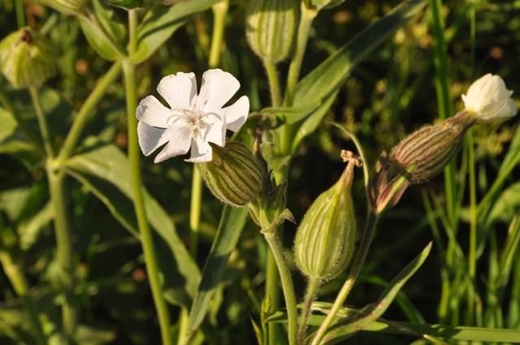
From where the camera sits, does the hairy stem located at (88,111) lie nearer than the green seed capsule located at (327,231)? (yes/no)
Answer:
no
Would the flower stalk located at (63,248) be more than 20 cm from the camera in this shot? (yes/no)
Answer:
yes
Which has the larger depth value, the white flower located at (190,115) or the green stem located at (473,196)?
Answer:
the green stem
How far away from the viewer does the surface at (302,256) sit, in centimetres?
Answer:
26.0 cm
So how much further back is the surface at (59,170) than the surface at (471,118), then, in centimetres?
Answer:
4.6 cm
I want to know how far the flower stalk located at (63,248) is from the green stem located at (473,196). Measure in centimetres.
Answer:
11.2 cm
What distance separates the green leaf located at (119,203) from the camera, in centimetres?
Answer:
31.5 cm
Can you tell how far the surface at (116,183) is from the camera, in centimetres?
Answer:
32.3 cm
